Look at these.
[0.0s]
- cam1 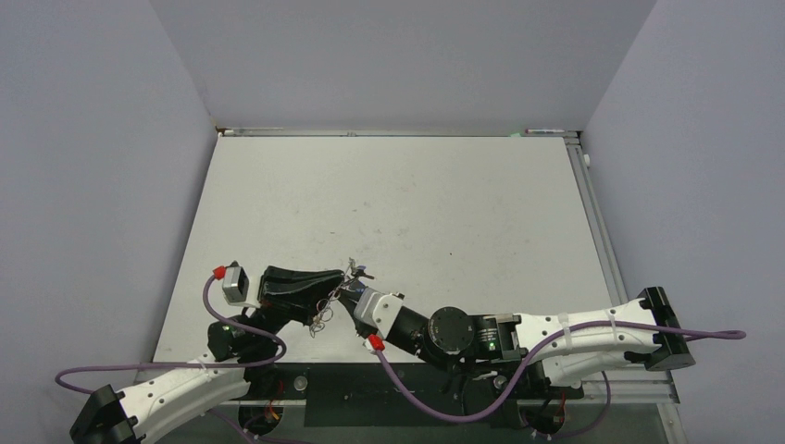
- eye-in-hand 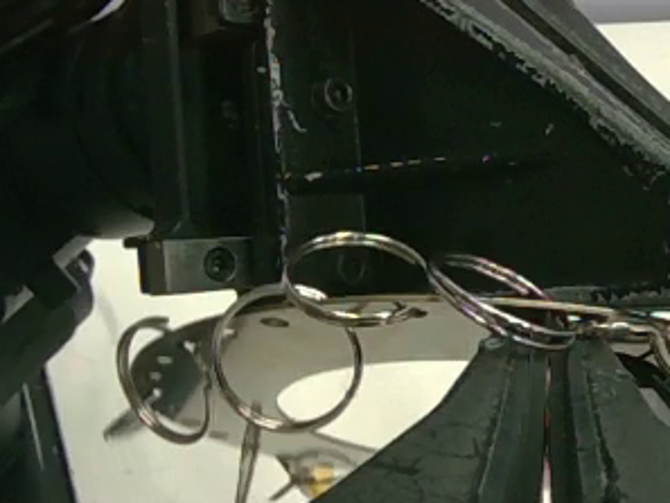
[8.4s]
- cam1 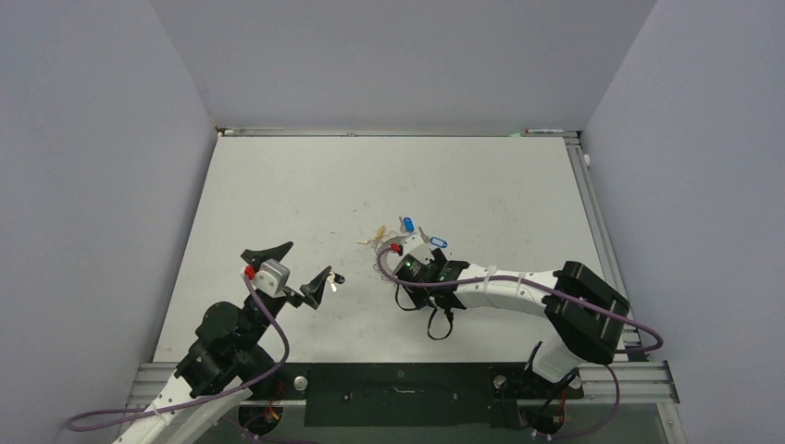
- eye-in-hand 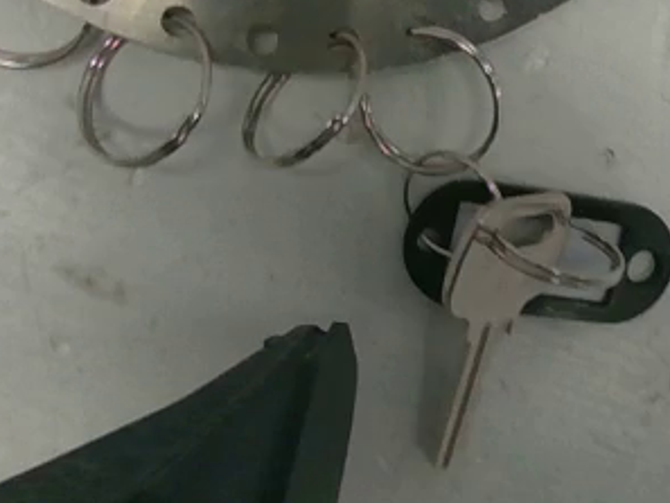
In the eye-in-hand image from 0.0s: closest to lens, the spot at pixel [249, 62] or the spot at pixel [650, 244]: the spot at pixel [650, 244]
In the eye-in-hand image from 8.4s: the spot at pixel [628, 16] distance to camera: 15.6 cm
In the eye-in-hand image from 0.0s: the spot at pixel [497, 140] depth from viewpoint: 15.0 cm
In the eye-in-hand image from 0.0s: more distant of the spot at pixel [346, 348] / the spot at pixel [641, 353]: the spot at pixel [346, 348]
